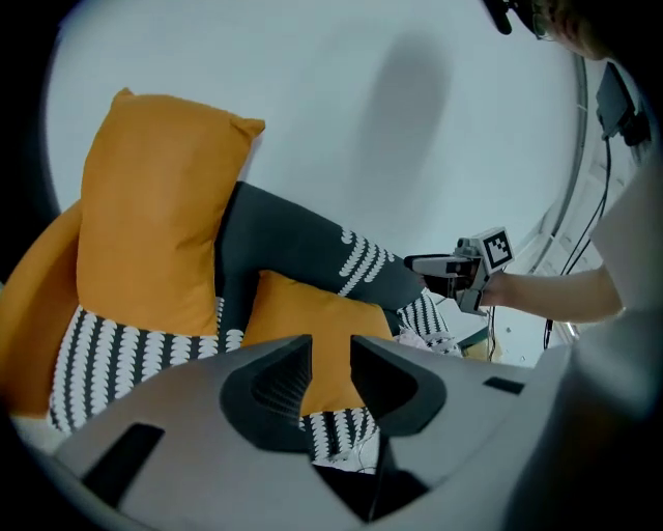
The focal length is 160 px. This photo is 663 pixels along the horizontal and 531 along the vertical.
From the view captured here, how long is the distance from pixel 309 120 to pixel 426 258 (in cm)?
41.4

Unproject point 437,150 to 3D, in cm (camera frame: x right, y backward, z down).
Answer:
(36.3, -39.0, -38.3)

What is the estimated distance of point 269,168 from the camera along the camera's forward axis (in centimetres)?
36.9

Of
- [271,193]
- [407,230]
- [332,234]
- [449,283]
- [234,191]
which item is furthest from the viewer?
[407,230]

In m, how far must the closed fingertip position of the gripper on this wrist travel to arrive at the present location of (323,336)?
0.320

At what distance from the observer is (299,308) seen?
1.374 feet

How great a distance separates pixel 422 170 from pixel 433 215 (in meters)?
0.236

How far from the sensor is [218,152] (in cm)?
21.6

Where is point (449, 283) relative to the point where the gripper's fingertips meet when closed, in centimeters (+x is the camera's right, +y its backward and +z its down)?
(22.9, -15.4, -1.6)

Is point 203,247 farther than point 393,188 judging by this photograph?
No

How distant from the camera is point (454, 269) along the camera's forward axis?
0.235 m

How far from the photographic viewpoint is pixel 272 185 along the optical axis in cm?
40.6

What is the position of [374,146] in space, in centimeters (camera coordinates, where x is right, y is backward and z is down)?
(12.9, -37.3, -33.8)

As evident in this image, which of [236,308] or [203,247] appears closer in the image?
[203,247]

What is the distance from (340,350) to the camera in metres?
0.393

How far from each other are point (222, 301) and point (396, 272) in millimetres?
727

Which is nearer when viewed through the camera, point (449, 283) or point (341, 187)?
point (449, 283)

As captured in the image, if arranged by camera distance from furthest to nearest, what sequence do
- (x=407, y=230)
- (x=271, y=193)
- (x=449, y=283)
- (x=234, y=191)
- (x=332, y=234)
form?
(x=407, y=230)
(x=332, y=234)
(x=271, y=193)
(x=234, y=191)
(x=449, y=283)

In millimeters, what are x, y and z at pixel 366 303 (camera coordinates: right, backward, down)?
(146, -601, 154)

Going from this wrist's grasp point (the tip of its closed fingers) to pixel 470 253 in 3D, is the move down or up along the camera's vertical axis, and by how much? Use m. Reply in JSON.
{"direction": "up", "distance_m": 0.074}

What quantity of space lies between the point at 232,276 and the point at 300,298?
0.251 metres

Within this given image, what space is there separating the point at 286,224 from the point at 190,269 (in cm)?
28.1

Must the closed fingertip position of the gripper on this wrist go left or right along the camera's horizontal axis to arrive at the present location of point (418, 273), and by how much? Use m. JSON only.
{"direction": "right", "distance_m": 0.156}

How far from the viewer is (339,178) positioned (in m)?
0.432

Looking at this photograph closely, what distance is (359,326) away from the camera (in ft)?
1.581

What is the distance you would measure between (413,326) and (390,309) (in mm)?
206

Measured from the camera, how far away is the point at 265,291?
0.418 meters
